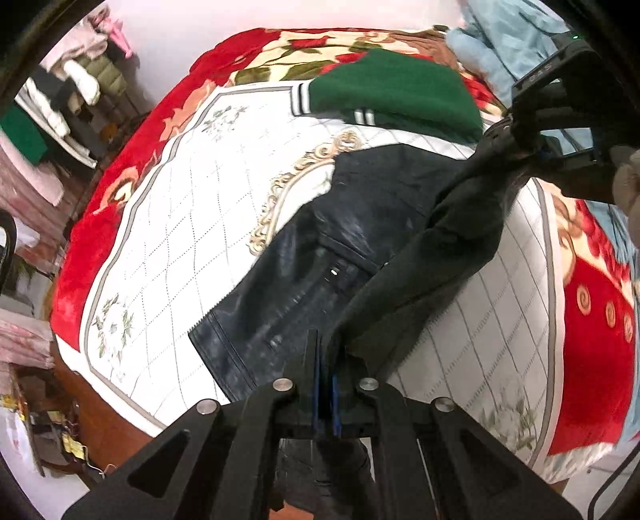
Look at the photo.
Query: Camera distance of point <139, 163> (cm)?
Result: 45.2
Query: Does point <448, 99> fall at a range of less than 20 cm from the camera? (yes/no)
Result: no
Query: Determine the distance from point <139, 163> to point <448, 99>. [cm]
Result: 68.8
Query: What's the camera depth reading for point <347, 409> (cm)?
Result: 6.7
Query: Which one is farther, camera-wise: point <392, 105> or point <277, 394>?
Result: point <392, 105>
